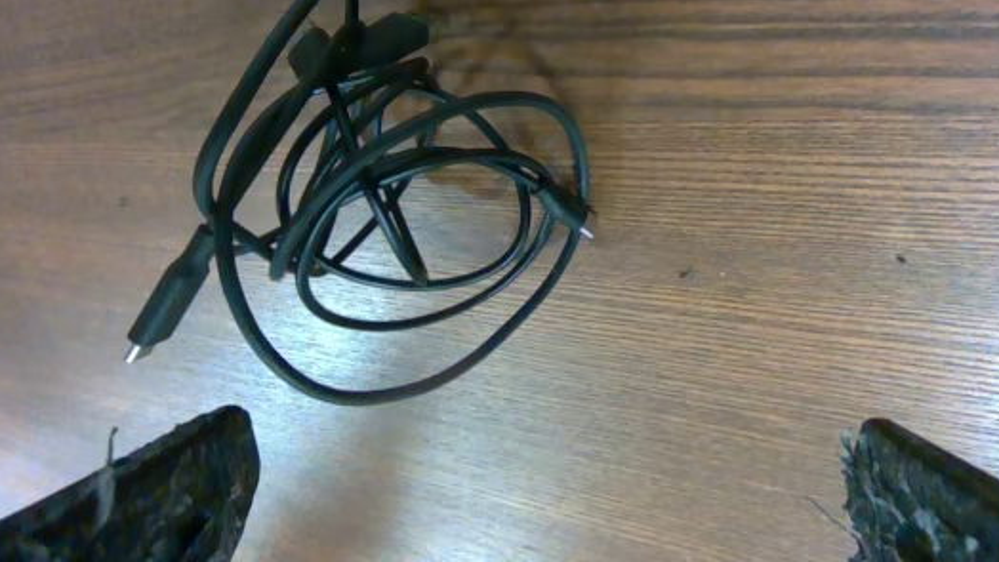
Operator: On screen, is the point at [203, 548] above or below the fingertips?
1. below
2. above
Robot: 1.
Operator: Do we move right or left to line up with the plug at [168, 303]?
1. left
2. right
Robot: 1.
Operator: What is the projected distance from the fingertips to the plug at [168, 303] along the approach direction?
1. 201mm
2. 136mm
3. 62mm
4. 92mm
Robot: 3.
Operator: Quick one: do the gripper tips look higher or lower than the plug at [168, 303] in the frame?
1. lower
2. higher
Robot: 1.
